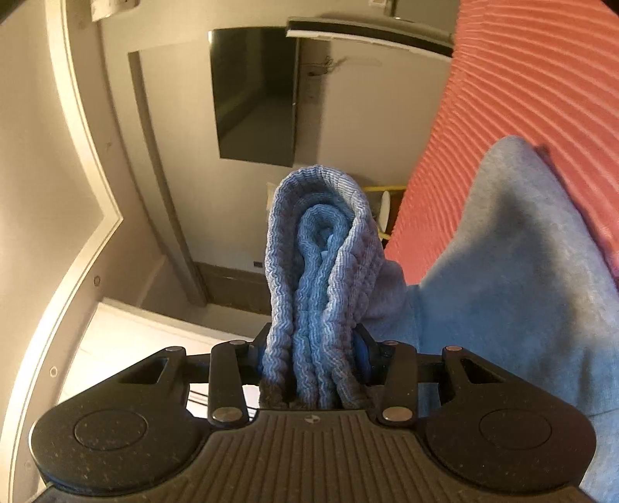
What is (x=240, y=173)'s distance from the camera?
6.730 ft

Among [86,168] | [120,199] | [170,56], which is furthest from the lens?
[120,199]

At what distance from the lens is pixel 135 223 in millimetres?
2384

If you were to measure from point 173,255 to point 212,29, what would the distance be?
2350 mm

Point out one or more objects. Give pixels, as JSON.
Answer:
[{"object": "grey pants", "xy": [503, 271]}]

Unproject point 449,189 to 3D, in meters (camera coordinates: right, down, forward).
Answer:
(0.176, -0.095, 0.337)

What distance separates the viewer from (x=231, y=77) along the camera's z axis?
1412mm

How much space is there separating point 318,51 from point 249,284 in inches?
98.56

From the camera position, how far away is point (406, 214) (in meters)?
0.533

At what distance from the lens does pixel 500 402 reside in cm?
5.4

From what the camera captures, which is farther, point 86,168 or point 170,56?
point 86,168

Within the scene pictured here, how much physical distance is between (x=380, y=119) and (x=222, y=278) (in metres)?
2.469

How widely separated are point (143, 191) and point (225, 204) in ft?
2.636

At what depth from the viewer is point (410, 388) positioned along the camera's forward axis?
0.067 m

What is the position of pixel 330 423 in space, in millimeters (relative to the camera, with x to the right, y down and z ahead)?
(4, 35, 57)

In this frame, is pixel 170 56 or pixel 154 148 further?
pixel 154 148

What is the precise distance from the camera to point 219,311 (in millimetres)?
3764

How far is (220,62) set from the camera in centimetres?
133.9
